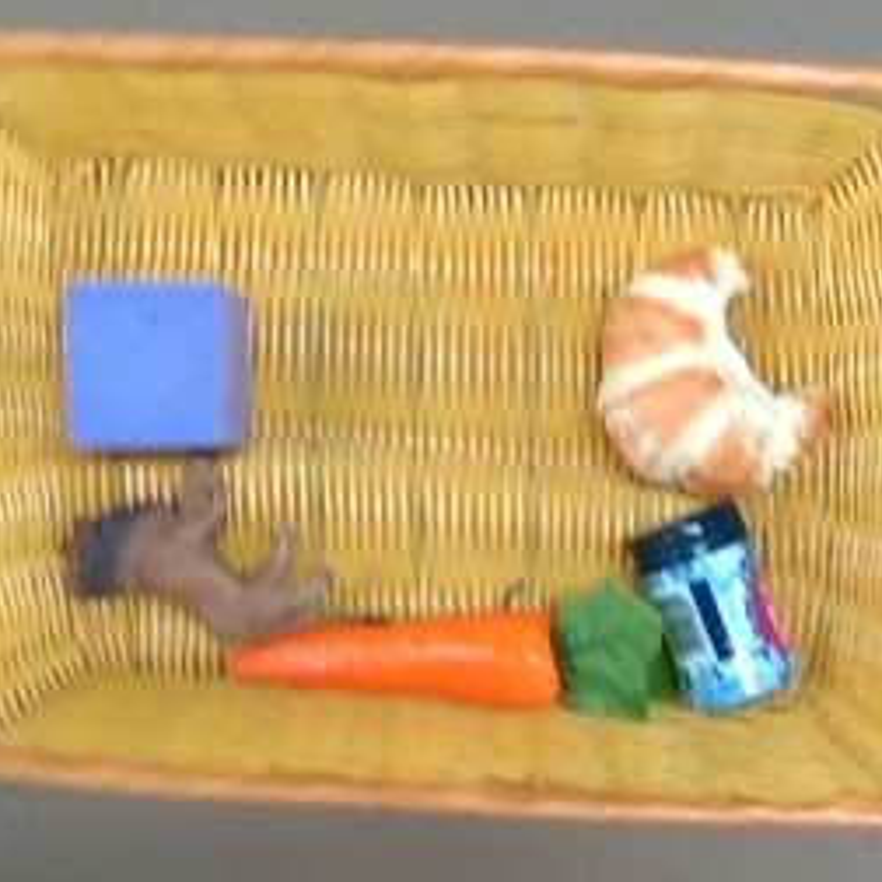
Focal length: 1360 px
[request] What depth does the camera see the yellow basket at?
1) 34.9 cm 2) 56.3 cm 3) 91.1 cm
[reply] 2
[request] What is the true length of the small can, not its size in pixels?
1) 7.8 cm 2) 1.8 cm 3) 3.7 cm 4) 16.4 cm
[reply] 1
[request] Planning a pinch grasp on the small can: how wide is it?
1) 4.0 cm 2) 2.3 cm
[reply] 1
